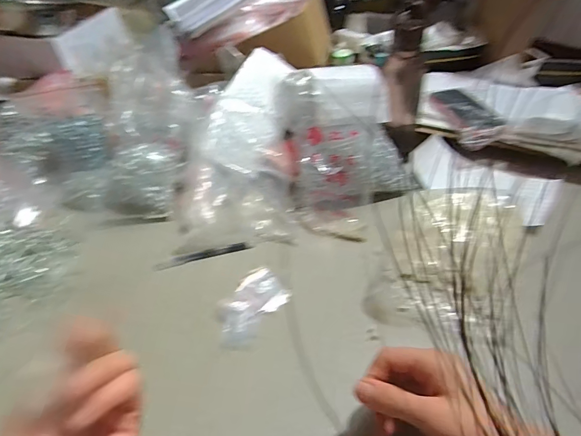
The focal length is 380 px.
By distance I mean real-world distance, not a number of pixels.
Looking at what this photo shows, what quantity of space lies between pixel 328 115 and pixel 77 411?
462 millimetres

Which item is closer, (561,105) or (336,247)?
(336,247)

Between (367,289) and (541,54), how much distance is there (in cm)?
64.6

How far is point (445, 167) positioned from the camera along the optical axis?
0.649 metres

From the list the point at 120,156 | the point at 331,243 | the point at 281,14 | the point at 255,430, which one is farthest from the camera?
the point at 281,14

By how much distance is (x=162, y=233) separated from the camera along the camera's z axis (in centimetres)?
58.5

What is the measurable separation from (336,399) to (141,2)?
99.3 centimetres

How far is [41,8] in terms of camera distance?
806 mm

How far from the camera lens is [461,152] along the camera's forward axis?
66.9 centimetres

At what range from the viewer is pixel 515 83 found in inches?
31.48

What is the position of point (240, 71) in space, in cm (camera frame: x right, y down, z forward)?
(-9.0, -26.2, 67.9)

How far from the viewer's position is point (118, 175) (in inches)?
24.94

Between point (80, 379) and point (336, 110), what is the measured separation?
17.90 inches

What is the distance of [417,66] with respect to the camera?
1.875 feet

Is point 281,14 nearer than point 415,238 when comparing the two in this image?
No

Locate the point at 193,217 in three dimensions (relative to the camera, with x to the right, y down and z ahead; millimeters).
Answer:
(-149, -1, 583)

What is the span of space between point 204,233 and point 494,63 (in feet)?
2.310

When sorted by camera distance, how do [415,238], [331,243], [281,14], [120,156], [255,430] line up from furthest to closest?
[281,14]
[120,156]
[331,243]
[415,238]
[255,430]

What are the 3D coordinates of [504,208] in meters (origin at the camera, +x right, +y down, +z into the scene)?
(0.278, -0.012, 0.492)

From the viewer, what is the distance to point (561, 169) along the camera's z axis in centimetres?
59.9

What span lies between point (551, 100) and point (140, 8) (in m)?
0.924

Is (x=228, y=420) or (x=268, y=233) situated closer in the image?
(x=228, y=420)

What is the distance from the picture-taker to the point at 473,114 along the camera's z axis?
2.209ft
